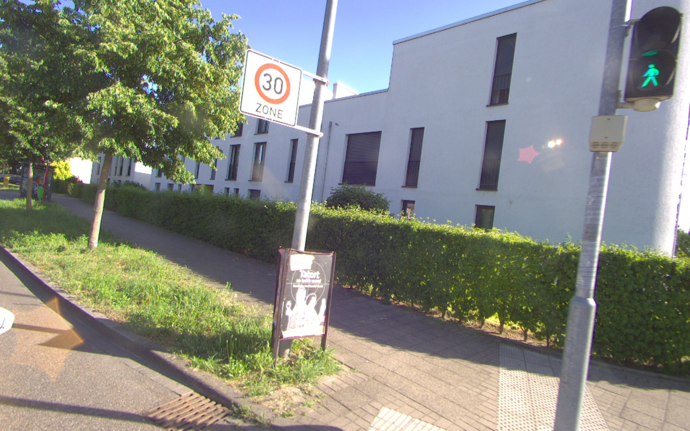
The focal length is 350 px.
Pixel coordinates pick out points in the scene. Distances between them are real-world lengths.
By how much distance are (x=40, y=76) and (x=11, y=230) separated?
4.65 metres

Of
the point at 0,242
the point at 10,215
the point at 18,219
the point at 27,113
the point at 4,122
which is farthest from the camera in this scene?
the point at 27,113

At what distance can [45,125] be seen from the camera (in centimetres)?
1370

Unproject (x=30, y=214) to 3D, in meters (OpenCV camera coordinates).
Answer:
(-12.21, -0.40, 13.70)

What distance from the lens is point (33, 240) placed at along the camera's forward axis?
8.08m

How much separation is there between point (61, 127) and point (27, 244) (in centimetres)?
1053

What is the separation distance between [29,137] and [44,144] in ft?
3.78

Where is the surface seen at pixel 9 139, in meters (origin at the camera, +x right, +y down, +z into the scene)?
(-12.91, -3.16, 13.57)

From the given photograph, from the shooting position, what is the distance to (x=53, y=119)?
13.6 meters

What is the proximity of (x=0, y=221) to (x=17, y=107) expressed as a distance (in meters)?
5.62

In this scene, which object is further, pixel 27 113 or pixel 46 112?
pixel 27 113

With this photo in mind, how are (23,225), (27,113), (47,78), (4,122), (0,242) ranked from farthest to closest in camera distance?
(27,113)
(4,122)
(23,225)
(0,242)
(47,78)

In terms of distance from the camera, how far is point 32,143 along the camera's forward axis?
13.6 meters

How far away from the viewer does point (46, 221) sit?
12.3m

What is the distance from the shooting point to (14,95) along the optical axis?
45.1 ft

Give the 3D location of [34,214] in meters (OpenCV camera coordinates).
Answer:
(-12.16, -0.39, 13.83)

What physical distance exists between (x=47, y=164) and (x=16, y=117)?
33.6 ft

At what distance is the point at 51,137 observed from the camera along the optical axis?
14222mm

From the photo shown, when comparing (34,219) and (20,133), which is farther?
(20,133)

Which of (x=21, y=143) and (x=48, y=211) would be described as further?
(x=48, y=211)

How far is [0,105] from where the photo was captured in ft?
44.3

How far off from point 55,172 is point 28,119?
1486cm

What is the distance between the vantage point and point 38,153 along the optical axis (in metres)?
14.3
